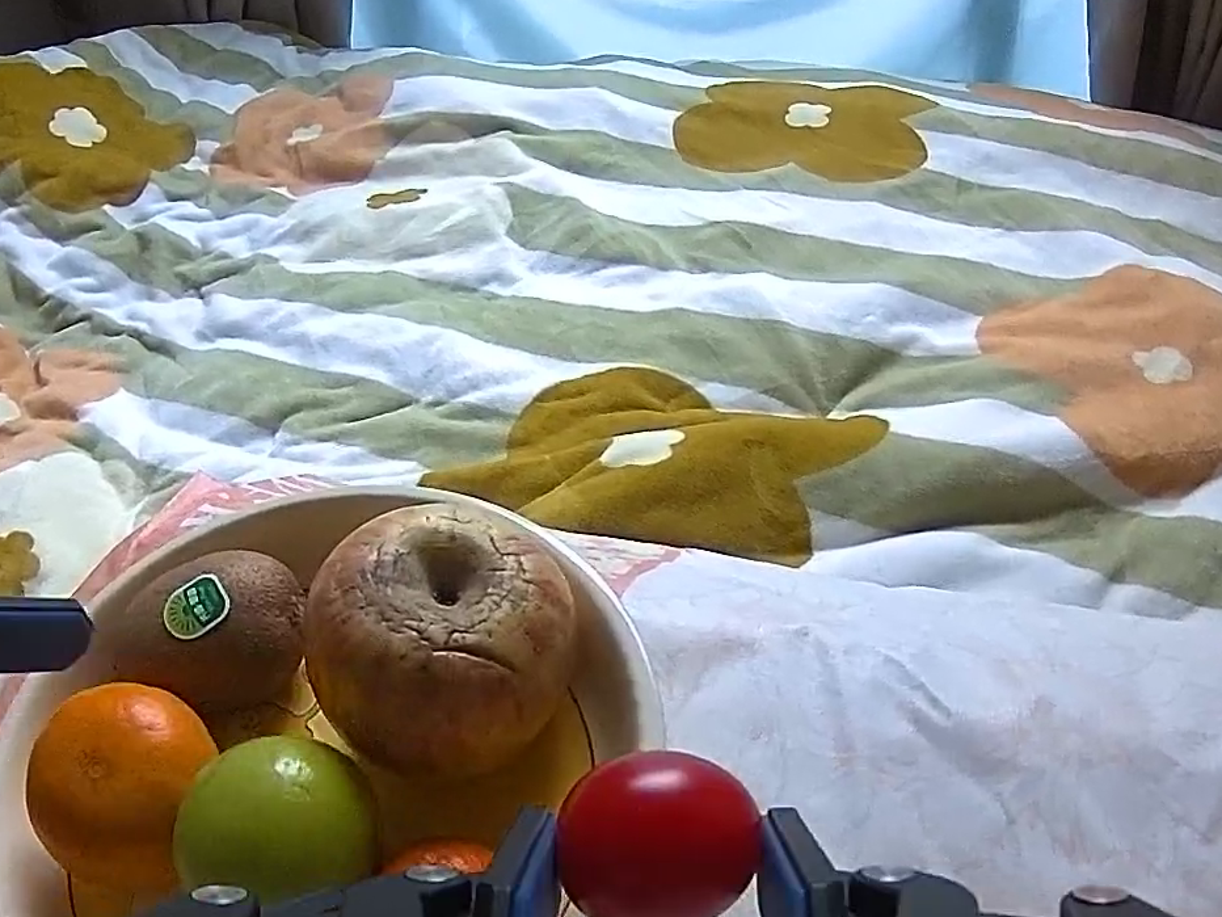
Passing an item from the spot of the brown wrinkled fruit at column 438, row 618 to the spot of the kiwi, which image direction does it move: left or right?
left
After a 90-degree clockwise rotation of the image, is the kiwi positioned above or below the brown wrinkled fruit at column 438, row 618?
above
Would it be incorrect to say the red fruit at column 656, row 832 sits farther from the lens than the kiwi?
yes
In a depth map coloured red for near and blue for far, would the red fruit at column 656, row 832 be redder than the kiwi?
yes
